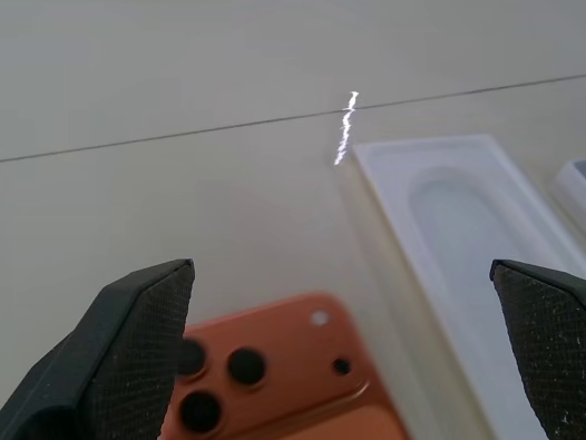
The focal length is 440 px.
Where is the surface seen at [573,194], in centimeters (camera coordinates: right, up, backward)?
(15.4, 1.4, -23.6)

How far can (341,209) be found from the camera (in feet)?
0.727

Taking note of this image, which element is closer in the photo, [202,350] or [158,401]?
[158,401]

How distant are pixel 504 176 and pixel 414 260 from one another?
9.0 cm

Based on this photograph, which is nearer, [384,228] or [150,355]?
[150,355]

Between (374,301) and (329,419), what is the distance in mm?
62

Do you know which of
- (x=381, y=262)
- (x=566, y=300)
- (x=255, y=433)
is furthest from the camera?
(x=381, y=262)

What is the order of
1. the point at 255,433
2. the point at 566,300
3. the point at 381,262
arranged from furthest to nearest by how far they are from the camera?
the point at 381,262 > the point at 255,433 > the point at 566,300

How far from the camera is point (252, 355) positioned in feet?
0.481

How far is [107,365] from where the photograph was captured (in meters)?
0.062

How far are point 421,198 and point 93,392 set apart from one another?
0.659 feet

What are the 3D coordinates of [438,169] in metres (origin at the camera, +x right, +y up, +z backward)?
(0.083, 0.028, -0.248)

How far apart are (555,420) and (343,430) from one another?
3.05 inches

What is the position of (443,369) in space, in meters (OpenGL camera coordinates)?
(0.060, -0.059, -0.170)

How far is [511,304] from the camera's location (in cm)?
9.3

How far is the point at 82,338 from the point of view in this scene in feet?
0.213

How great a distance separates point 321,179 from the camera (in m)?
0.235

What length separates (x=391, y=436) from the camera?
0.454ft

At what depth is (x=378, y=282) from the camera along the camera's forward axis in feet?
0.641

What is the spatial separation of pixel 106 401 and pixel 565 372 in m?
0.074

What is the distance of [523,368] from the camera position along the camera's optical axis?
87 millimetres

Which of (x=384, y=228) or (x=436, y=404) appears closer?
(x=436, y=404)

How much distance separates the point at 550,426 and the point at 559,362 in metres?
0.012
